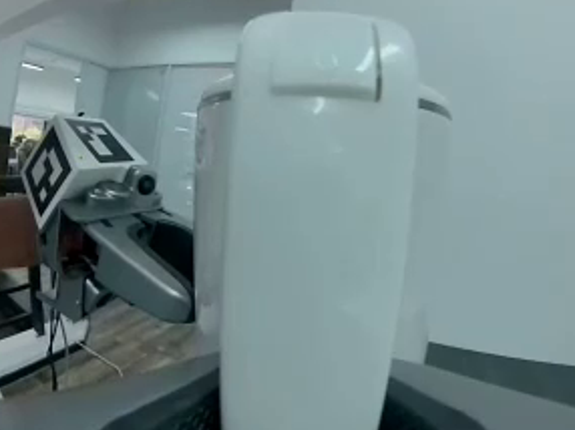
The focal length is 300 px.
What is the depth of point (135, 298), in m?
0.17
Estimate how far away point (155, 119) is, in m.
3.60
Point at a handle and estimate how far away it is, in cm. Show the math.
Location: (302, 288)
Edge pixels: (222, 297), (399, 305)
Span in the image = √((399 - 222)² + (305 - 297)²) = 177 px
True span ≈ 3.9 cm
Depth = focal length × true span / span in the image = 300 × 3.9 / 177 = 6.6 cm
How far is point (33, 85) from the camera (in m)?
3.20
